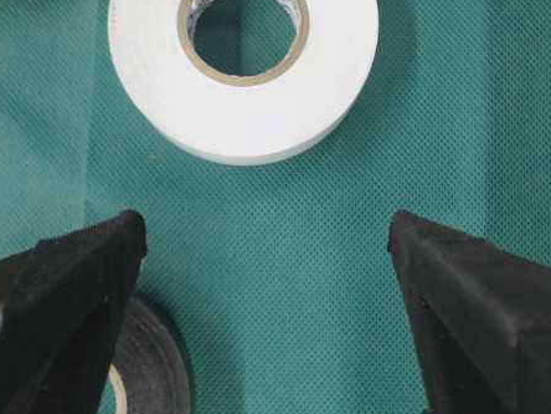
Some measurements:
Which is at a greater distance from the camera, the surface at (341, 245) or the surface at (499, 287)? surface at (341, 245)
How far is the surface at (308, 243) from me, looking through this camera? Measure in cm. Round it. 24
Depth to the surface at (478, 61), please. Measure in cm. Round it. 24
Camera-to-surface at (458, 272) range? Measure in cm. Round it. 12
